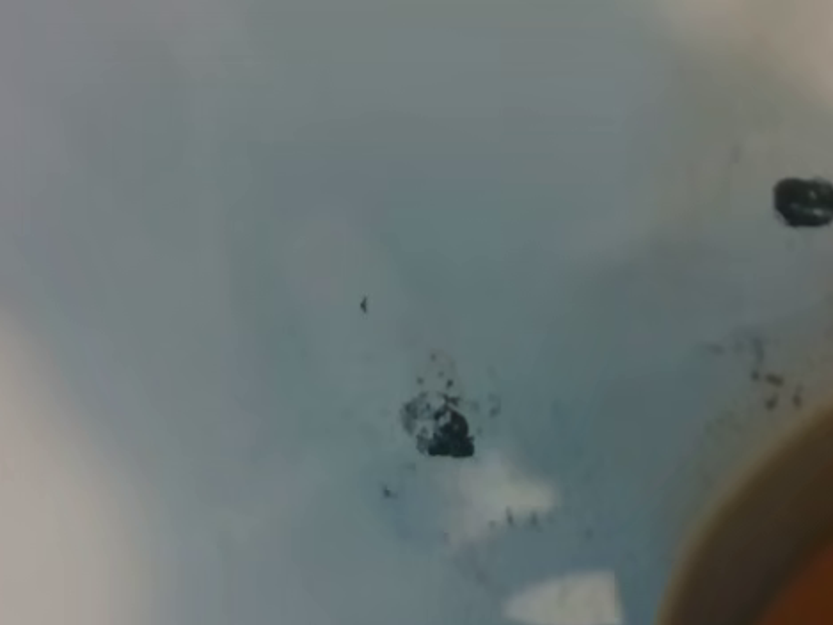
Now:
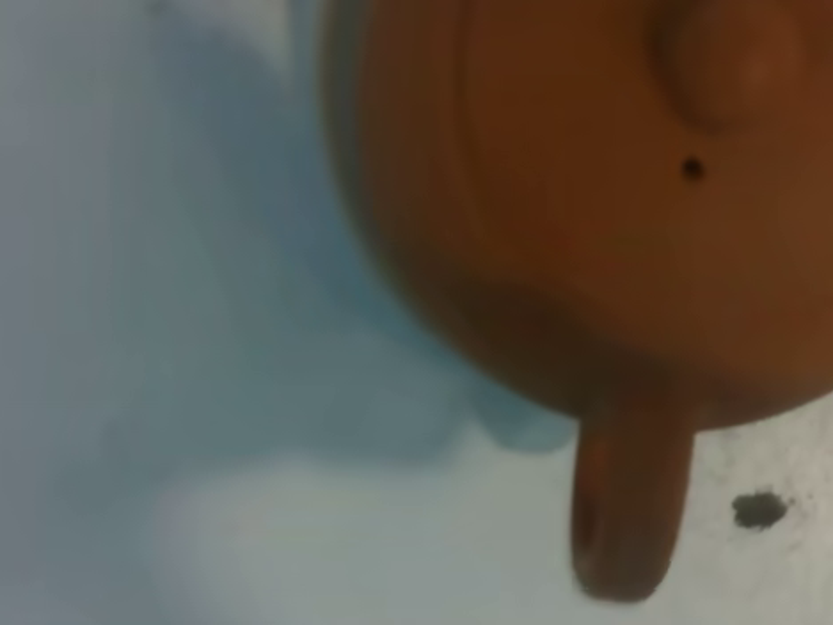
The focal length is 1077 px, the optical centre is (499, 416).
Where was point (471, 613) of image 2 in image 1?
out of view
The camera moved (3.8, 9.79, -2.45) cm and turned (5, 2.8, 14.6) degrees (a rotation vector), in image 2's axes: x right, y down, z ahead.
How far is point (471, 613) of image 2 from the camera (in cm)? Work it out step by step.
Same point in image 1: out of view, so can't triangulate
Depth by eye ≈ 20.7 cm
